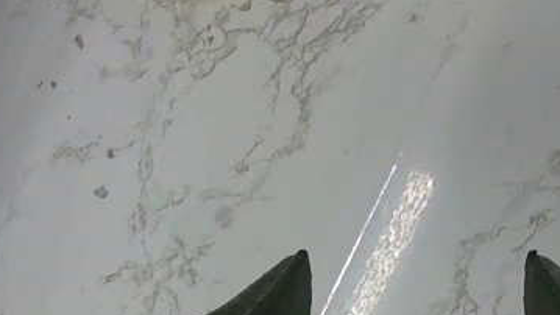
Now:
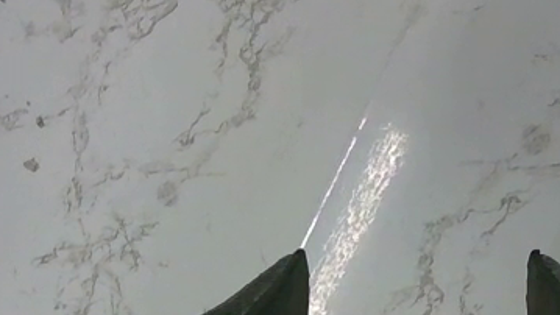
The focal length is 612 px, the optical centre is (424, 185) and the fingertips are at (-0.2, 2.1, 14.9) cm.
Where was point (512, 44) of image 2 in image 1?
[538, 77]
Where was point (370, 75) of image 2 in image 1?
[409, 107]
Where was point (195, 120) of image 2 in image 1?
[250, 150]
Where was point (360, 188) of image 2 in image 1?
[400, 209]
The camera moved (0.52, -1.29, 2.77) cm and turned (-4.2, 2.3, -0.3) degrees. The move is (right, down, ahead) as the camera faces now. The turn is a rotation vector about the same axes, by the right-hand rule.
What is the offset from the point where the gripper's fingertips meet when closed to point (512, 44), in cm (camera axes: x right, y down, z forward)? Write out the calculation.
Match in image 1: (538, 77)
Lens distortion: small
Without the rotation = (538, 77) rotated by (4.2, -2.3, 0.3) degrees = (515, 31)
Parallax in y = 31 − 44 = -13 px
Pixels from centre = 31 − 185 = -154 px
Depth = (focal length × move down − pixels from centre × move ahead) / parallax = (612 × (-1.29) − (-154) × 2.77) / (-13) = (-789.48 − (-426.58)) / (-13) = -362.9 / (-13) = 27.9 cm
Right of the camera = (x − centre x) × depth / focal length = (512 − 424) × 27.9 / 612 = 4.0 cm
Down from the camera = (y − centre y) × depth / focal length = (44 − 185) × 27.9 / 612 = -6.4 cm
From the fingertips = (right, down, depth) − fingertips = (4.0, -6.4, 27.9) − (-0.2, 2.1, 14.9) = (4.2, -8.5, 13.0) cm
Between the fingers? no
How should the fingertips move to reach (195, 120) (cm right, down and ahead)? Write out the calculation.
Match in image 1: (250, 150)
Lens distortion: small
Without the rotation = (250, 150) rotated by (4.2, -2.3, 0.3) degrees = (222, 103)
Parallax in x = 222 − 195 = 27 px
Pixels from centre = 222 − 424 = -202 px
Depth = (focal length × move right − pixels from centre × move ahead) / parallax = (612 × 0.52 − (-202) × 2.77) / 27 = (318.24 − (-559.54)) / 27 = 877.78 / 27 = 32.5 cm
Right of the camera = (x − centre x) × depth / focal length = (195 − 424) × 32.5 / 612 = -12.2 cm
Down from the camera = (y − centre y) × depth / focal length = (120 − 185) × 32.5 / 612 = -3.5 cm
From the fingertips = (right, down, depth) − fingertips = (-12.2, -3.5, 32.5) − (-0.2, 2.1, 14.9) = (-12.0, -5.6, 17.6) cm
Between the fingers? no
